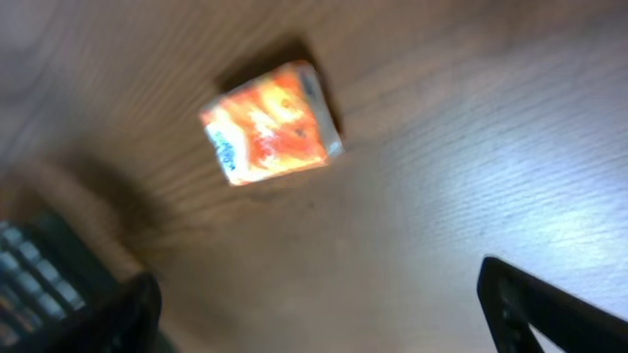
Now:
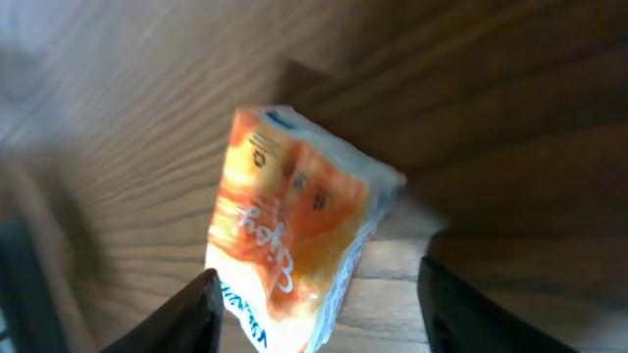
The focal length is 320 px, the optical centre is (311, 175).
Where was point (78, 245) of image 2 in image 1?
[121, 204]
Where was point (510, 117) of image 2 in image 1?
out of view
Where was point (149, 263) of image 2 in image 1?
[196, 183]
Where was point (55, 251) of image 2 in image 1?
[98, 221]
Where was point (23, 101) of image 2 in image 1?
[22, 96]
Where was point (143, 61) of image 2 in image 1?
[148, 16]
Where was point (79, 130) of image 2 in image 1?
[97, 100]
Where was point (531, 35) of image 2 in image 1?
out of view
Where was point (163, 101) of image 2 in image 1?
[176, 44]
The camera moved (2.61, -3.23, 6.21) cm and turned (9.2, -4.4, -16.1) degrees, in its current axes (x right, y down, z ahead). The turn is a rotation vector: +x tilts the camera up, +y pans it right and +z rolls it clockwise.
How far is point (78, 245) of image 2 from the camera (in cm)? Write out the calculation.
In image 1: (121, 204)
Lens distortion: small
With the camera's turn undone = (121, 204) rotated by (-9.2, 4.4, 16.1) degrees = (143, 204)
Disparity in x = 143 - 78 = 65 px
Pixels from centre = 143 - 311 = -168 px
Depth = (focal length * move right - pixels from centre * move ahead) / disparity = (320 * 2.61 - (-168) * 6.21) / 65 = (835.2 - (-1043.28)) / 65 = 1878.48 / 65 = 28.9 cm
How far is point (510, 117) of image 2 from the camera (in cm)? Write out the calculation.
In image 1: out of view, so can't triangulate
Estimated depth ~ 7.7 cm
